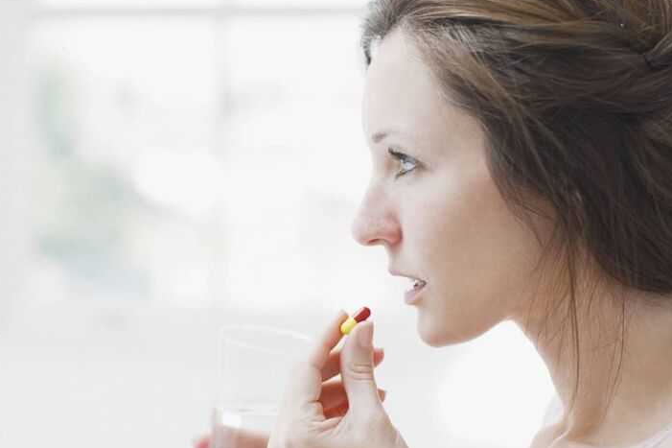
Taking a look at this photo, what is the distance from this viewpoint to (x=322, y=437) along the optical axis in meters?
0.92

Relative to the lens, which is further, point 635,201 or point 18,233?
point 18,233

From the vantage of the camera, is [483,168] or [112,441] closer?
[483,168]

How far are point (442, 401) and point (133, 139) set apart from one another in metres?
1.27

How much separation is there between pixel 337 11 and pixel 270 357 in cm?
195

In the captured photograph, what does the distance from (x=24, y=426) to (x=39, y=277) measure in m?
0.47

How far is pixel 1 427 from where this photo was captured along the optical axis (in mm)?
2769

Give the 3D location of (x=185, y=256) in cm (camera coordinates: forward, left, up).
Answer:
(292, 48, -10)

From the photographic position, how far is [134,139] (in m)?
2.93

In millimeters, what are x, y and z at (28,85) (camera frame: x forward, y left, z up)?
(2908, 970, 435)

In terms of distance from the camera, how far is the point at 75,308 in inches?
115

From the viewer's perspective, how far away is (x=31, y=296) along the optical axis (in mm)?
2940

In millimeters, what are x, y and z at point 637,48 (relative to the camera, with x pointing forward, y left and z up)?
(833, -275, 160)

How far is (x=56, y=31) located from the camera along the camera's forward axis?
2.92m

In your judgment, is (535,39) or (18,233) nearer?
(535,39)

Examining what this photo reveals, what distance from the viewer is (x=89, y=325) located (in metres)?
2.90

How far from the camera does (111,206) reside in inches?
117

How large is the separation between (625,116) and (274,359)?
1.53ft

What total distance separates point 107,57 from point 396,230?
2188 millimetres

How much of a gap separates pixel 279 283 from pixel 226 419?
1.79m

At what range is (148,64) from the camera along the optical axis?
2.91 metres
